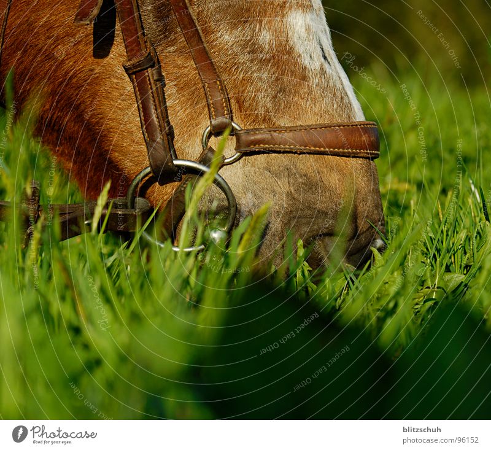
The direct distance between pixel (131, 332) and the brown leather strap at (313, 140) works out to 0.224 meters.
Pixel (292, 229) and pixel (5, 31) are 0.301 meters apart.
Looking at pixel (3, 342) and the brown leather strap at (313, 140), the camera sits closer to pixel (3, 342).
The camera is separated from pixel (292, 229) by 0.742 meters.
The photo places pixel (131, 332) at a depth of 0.621 meters.
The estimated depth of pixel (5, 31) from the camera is 0.776 meters.
